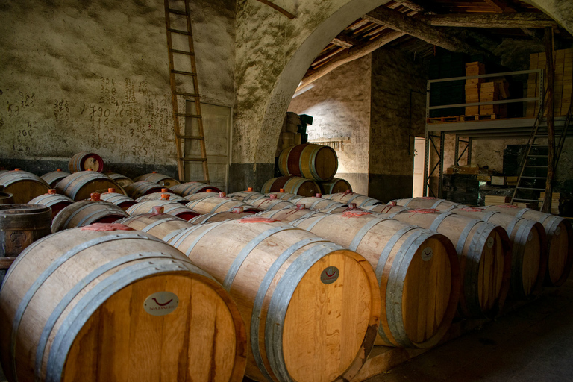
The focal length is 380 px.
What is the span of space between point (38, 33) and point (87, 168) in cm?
287

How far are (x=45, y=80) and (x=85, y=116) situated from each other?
0.90m

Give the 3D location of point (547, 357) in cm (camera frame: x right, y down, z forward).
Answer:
(191, 122, 277)

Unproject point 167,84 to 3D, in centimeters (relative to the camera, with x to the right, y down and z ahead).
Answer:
(-269, -240, 855)

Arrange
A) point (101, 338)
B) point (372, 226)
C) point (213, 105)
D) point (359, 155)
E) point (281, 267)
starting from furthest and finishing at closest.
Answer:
1. point (359, 155)
2. point (213, 105)
3. point (372, 226)
4. point (281, 267)
5. point (101, 338)

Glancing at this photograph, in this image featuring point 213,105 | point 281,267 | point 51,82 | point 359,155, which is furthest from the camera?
point 359,155

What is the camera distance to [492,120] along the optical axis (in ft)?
28.7

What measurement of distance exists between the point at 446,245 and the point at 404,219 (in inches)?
27.5

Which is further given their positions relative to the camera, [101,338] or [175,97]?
[175,97]

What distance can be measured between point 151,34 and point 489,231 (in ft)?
26.5

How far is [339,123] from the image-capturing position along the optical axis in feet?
44.1

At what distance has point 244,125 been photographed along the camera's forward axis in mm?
9227

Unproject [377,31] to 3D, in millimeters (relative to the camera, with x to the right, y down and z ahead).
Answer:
(2827, -4968, 11805)

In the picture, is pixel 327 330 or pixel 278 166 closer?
pixel 327 330

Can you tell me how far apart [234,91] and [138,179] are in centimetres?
355

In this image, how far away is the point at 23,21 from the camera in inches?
273

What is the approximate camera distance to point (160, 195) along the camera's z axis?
15.3ft

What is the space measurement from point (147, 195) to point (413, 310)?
3.63 m

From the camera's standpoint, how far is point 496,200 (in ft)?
28.3

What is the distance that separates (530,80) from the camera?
908 cm

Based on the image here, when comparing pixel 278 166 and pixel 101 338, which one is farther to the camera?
pixel 278 166

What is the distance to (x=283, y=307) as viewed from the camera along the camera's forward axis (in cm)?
160

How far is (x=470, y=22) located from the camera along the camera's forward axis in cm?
896
